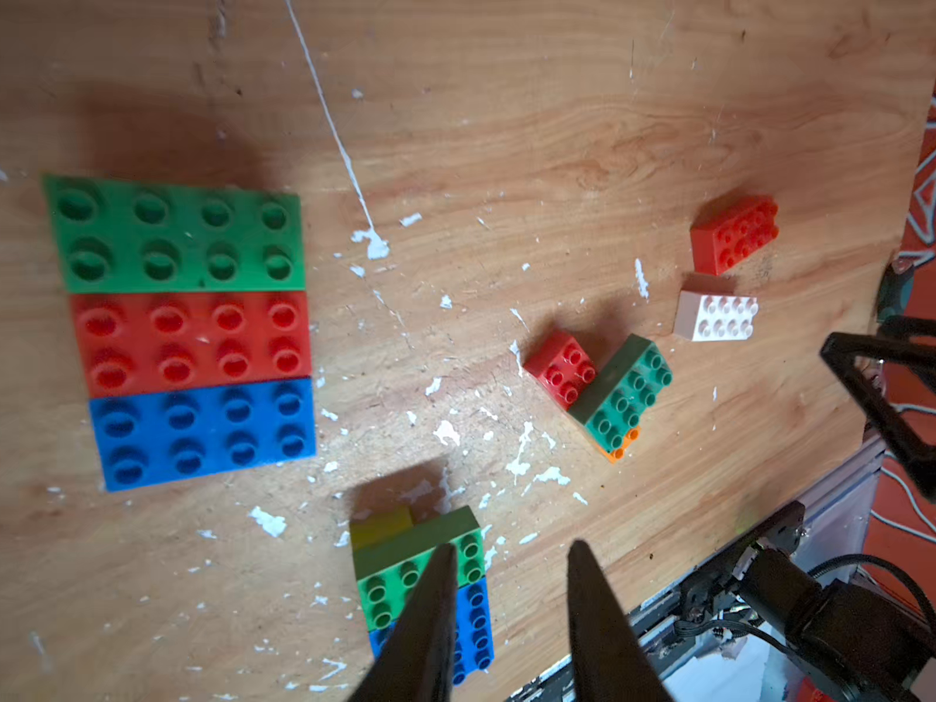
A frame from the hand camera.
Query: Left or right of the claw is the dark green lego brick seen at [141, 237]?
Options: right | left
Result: left
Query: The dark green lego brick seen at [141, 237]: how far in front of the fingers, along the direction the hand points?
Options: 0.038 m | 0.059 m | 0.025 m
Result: 0.059 m
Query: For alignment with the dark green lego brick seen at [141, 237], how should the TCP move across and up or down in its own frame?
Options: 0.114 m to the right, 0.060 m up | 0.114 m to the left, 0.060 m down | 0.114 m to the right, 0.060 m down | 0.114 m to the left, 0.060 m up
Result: 0.114 m to the left, 0.060 m up
